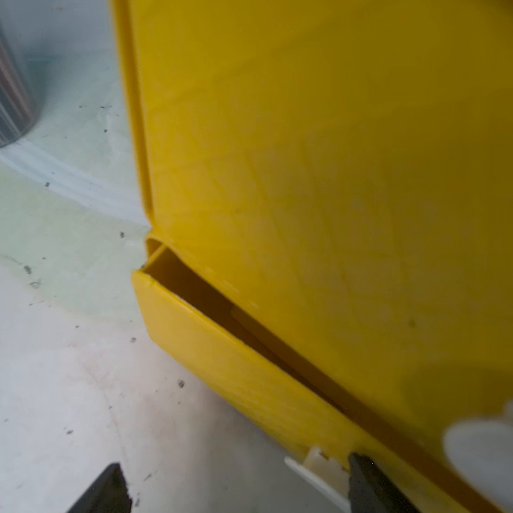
> What's the move from fingertips to the drawer near x=361, y=167, per gripper axis?
[A] right 0.016 m, up 0.081 m and back 0.008 m
[B] right 0.016 m, down 0.081 m and back 0.008 m
[A] right 0.016 m, up 0.081 m and back 0.008 m
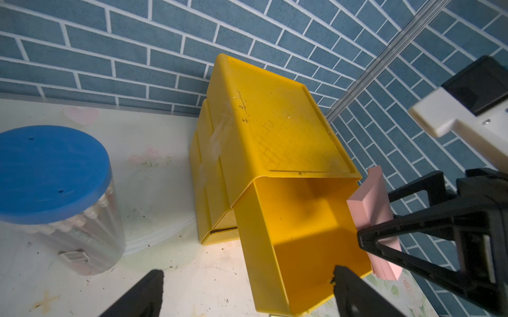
> What's the move from fingertips to the blue-lidded jar near x=52, y=176, per gripper axis?
[A] left 0.129 m, up 0.032 m and forward 0.041 m
[B] right 0.129 m, down 0.032 m and forward 0.041 m
[C] left 0.129 m, down 0.032 m and forward 0.041 m
[D] right 0.129 m, up 0.032 m and forward 0.041 m
[A] left 0.129 m, up 0.032 m and forward 0.041 m
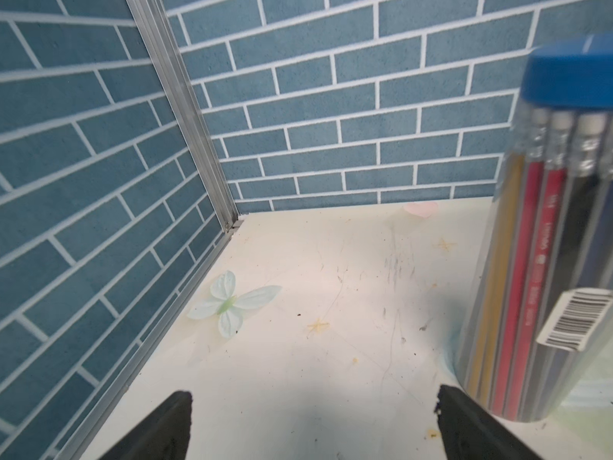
> What's the move from fingertips to the blue lid, per gripper axis?
[A] right 0.086 m, up 0.095 m and forward 0.027 m
[B] left 0.086 m, up 0.095 m and forward 0.027 m
[C] left 0.086 m, down 0.095 m and forward 0.027 m
[D] right 0.086 m, down 0.095 m and forward 0.027 m
[A] right 0.086 m, up 0.095 m and forward 0.027 m
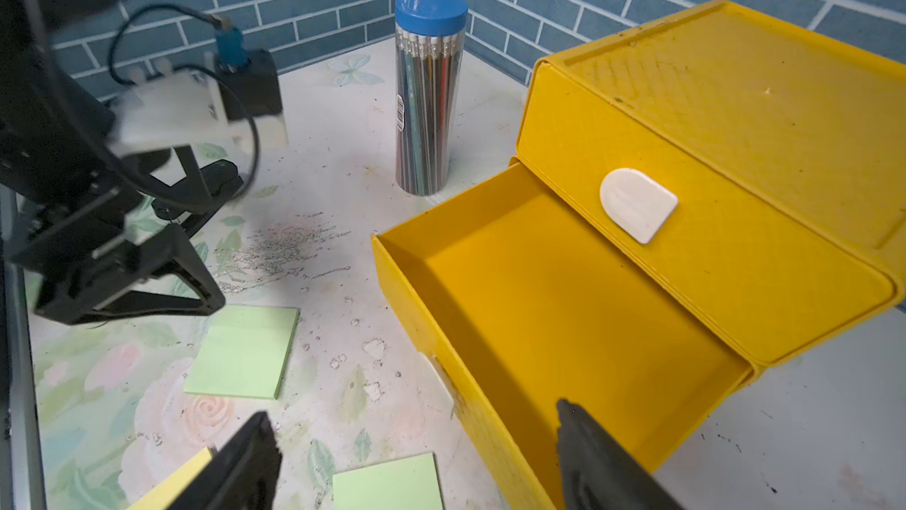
> What's the move from fingertips to the drawer near x=703, y=141, per gripper axis?
[A] right 0.147 m, down 0.031 m and forward 0.126 m
[B] left 0.147 m, down 0.031 m and forward 0.126 m
[C] right 0.147 m, up 0.031 m and forward 0.126 m
[D] left 0.147 m, up 0.031 m and forward 0.126 m
[C] right 0.147 m, up 0.031 m and forward 0.126 m
